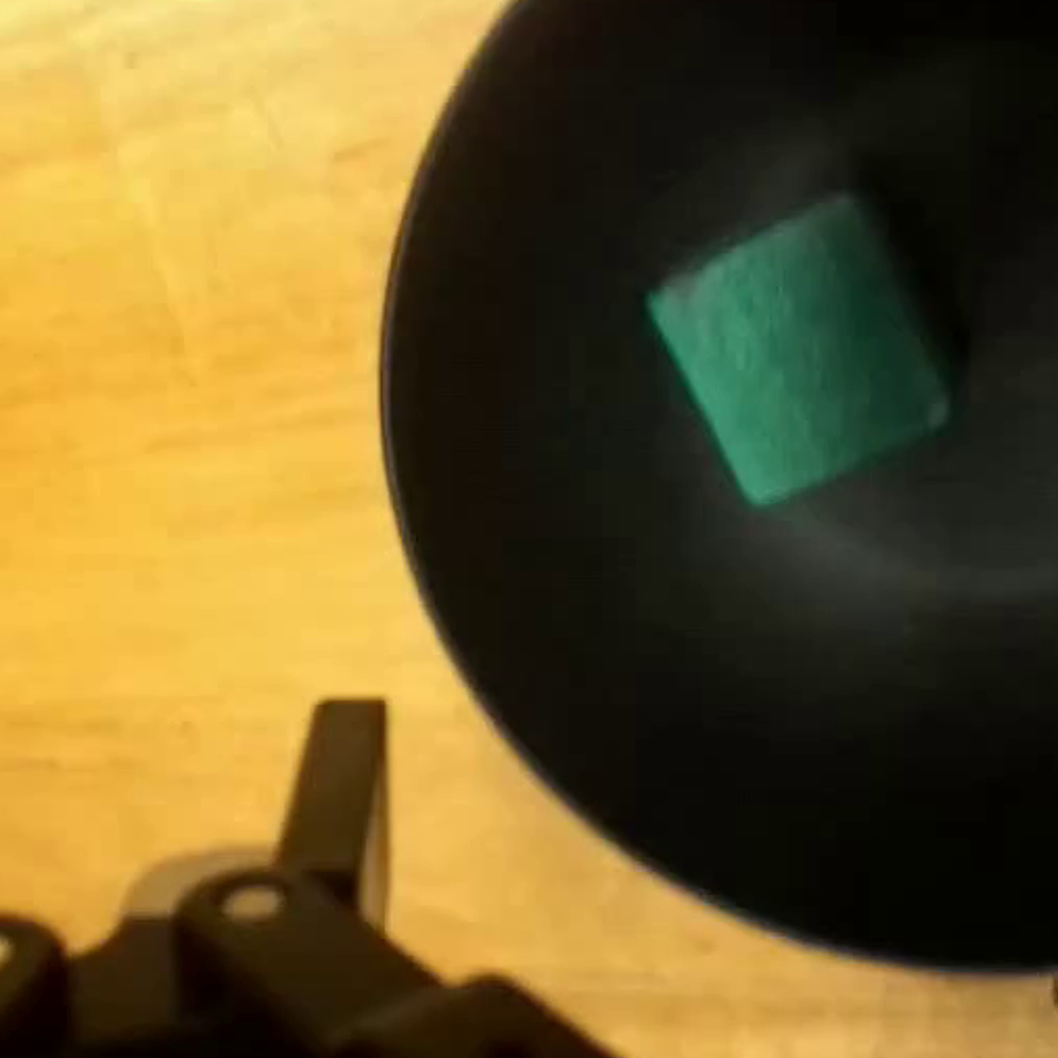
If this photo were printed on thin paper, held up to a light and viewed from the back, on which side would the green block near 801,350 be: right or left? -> left
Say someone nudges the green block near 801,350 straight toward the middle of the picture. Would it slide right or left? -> left
